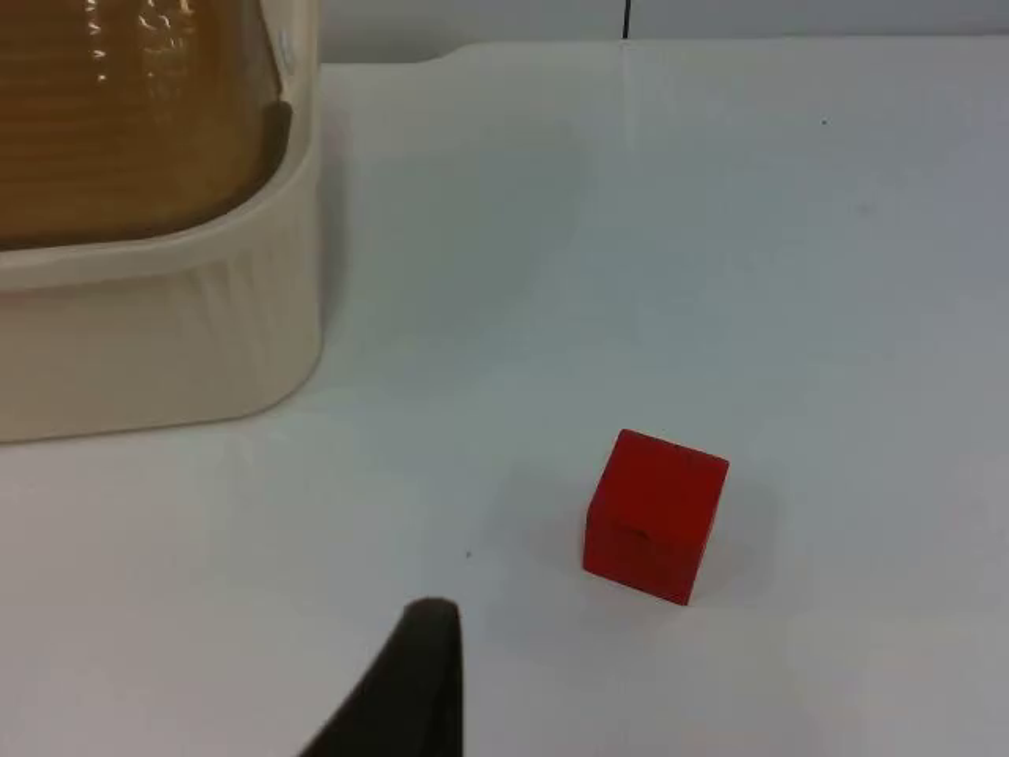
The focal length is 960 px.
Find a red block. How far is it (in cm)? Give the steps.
Pixel: (655, 518)
Endpoints: (629, 586), (672, 444)
Size in the image = √((672 − 629)² + (586 − 444)²) = 148 px
Physical size ≈ 6.5 cm
Distance = focal length × physical size / size in the image = 960 × 6.5 / 148 = 42.2 cm
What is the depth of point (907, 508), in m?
0.453
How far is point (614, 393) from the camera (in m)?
0.502
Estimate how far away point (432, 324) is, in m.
0.537
